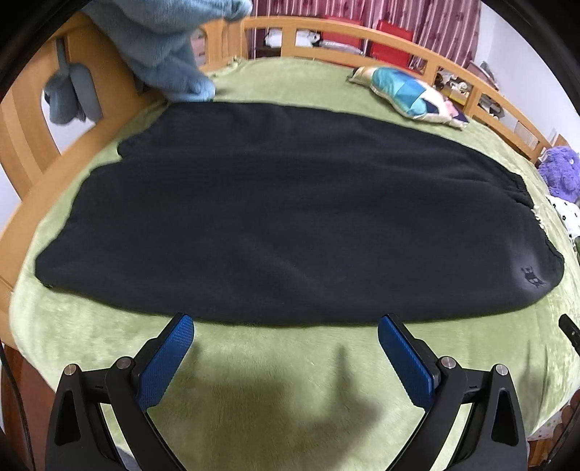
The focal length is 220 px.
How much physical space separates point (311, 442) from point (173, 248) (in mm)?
196

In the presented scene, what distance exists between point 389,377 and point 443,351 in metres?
0.065

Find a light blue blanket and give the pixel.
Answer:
(163,44)

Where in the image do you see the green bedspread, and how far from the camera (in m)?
[276,366], 0.145 m

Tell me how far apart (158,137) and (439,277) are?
0.440 m

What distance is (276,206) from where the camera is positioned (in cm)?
21.0

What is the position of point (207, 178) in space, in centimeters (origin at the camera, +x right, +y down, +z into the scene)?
(-8.3, -7.7, 21.6)

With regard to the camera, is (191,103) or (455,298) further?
(191,103)

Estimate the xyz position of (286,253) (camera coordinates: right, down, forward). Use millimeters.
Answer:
(0, 1, 187)

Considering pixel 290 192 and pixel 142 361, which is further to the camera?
pixel 290 192

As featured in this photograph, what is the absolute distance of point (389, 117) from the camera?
43.5cm

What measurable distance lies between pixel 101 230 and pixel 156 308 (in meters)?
0.117

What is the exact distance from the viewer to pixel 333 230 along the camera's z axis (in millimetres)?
204

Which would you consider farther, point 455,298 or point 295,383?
point 455,298

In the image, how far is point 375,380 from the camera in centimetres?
14.1

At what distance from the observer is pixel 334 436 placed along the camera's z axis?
116 mm

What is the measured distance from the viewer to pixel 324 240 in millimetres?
198

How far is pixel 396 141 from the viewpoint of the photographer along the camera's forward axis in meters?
0.344

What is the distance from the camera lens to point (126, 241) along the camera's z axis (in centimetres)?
18.1

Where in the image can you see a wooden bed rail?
[399,47]
